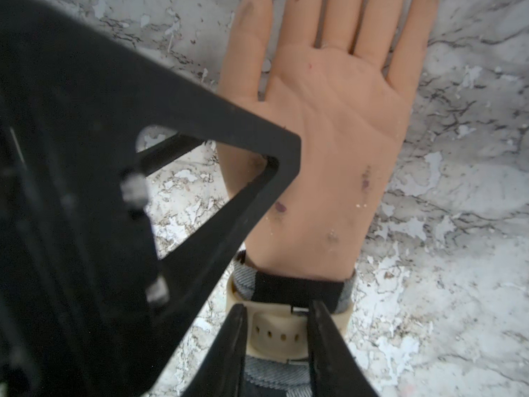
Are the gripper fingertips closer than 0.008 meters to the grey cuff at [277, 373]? no
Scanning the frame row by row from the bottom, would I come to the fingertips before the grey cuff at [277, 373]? no
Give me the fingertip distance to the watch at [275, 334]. ~0.5 centimeters
